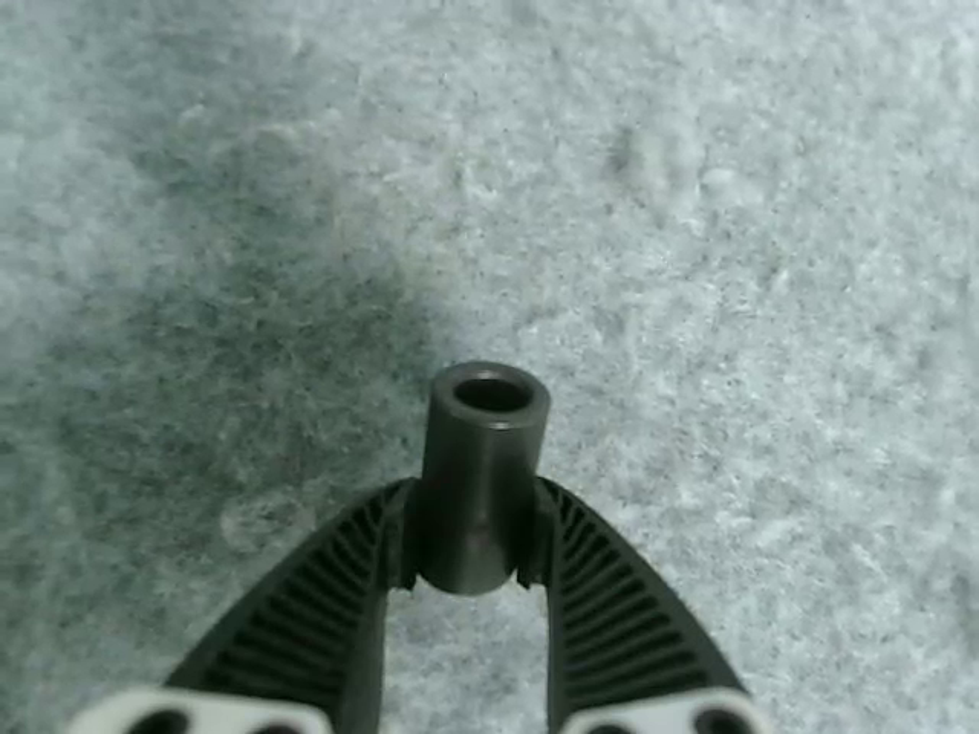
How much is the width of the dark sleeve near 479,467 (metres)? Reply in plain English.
The physical width of the dark sleeve near 479,467 comes out to 0.018m.

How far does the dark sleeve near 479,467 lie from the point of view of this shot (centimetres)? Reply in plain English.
From the viewpoint of this photo, the dark sleeve near 479,467 is 10.8cm away.

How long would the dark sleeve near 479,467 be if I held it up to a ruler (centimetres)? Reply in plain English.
End to end, the dark sleeve near 479,467 spans about 4.0cm.

